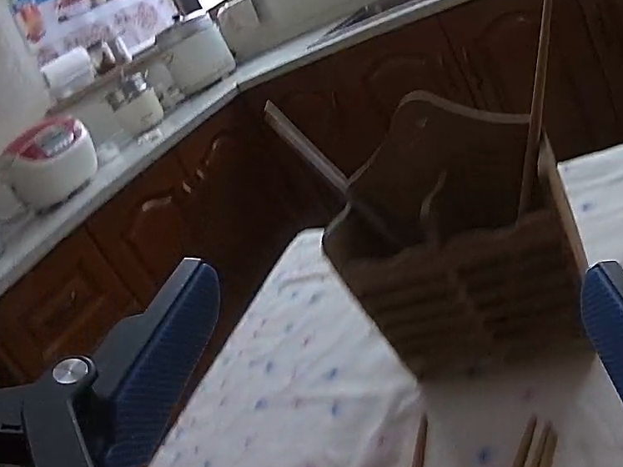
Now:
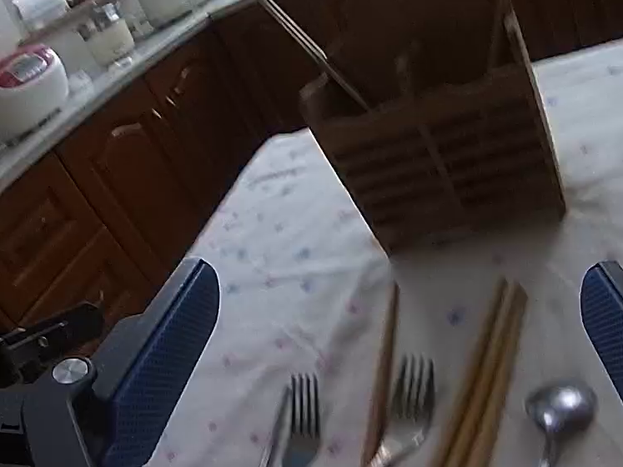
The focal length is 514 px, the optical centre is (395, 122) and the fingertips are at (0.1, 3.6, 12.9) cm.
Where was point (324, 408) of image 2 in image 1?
out of view
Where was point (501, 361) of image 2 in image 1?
out of view
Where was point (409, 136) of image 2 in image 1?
[437, 279]
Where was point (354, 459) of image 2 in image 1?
out of view
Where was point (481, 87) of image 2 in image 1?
[511, 231]
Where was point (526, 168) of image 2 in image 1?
[559, 305]
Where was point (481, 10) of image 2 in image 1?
[511, 138]
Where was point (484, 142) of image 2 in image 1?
[514, 282]
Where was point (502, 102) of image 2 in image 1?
[533, 245]
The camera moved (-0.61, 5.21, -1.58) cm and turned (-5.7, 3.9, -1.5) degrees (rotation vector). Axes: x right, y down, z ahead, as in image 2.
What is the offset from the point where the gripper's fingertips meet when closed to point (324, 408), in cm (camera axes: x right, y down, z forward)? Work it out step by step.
Match in image 1: out of view, so can't triangulate
Depth by eye ≈ 25.2 cm
Right of the camera ≈ -4.0 cm
Down from the camera ≈ 15.9 cm
From the fingertips = (right, down, depth) − fingertips = (-4.0, 15.9, 25.2) − (0.1, 3.6, 12.9) = (-4.1, 12.3, 12.3) cm
Between the fingers? no
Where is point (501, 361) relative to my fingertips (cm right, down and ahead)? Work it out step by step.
Match in image 1: out of view, so can't triangulate
Depth by eye ≈ 23.8 cm
Right of the camera ≈ 5.4 cm
Down from the camera ≈ 12.2 cm
From the fingertips = (right, down, depth) − fingertips = (5.4, 12.2, 23.8) − (0.1, 3.6, 12.9) = (5.3, 8.6, 10.9) cm
Between the fingers? no
